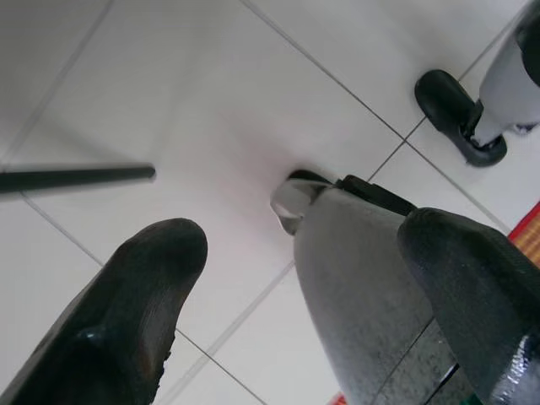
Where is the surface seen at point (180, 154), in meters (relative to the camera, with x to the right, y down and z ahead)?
(-0.171, -0.087, 0.629)

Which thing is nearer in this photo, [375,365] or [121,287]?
[121,287]

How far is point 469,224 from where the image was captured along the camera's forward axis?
8.0cm

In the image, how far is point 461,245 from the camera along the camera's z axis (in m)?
0.076

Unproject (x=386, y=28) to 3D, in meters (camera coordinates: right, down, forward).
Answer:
(0.188, -0.292, 0.575)

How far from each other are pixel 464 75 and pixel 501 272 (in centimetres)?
62.4

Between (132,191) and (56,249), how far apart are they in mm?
199

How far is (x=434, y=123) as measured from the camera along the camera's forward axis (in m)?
0.599

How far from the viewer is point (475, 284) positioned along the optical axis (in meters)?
0.070

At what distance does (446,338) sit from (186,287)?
0.213 ft

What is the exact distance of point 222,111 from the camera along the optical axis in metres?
0.612

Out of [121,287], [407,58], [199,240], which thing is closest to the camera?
[121,287]

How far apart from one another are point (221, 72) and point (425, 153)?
0.387 meters

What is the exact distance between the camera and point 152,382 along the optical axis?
0.070 meters

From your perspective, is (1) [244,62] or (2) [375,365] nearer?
(2) [375,365]

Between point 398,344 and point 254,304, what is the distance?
59.9cm

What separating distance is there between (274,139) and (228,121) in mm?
89

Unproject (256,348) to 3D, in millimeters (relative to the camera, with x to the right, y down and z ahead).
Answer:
(-38, 296, 698)

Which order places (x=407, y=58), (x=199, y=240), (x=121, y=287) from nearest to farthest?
1. (x=121, y=287)
2. (x=199, y=240)
3. (x=407, y=58)

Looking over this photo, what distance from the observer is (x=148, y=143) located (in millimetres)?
634

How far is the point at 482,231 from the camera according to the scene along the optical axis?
0.076m

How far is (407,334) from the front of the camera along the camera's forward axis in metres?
0.102

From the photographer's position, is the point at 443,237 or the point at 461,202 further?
the point at 461,202
